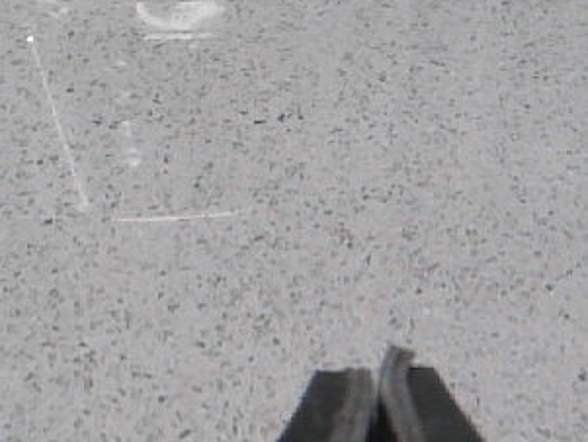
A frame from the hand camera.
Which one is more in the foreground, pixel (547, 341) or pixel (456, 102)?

Looks like pixel (547, 341).

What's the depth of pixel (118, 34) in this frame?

I'd say 380 mm.

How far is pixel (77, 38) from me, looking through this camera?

That's 379 mm.

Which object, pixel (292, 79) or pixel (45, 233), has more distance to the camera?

I'd go with pixel (292, 79).

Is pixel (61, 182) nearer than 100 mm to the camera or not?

Nope.

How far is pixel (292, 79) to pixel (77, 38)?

The distance is about 86 mm.

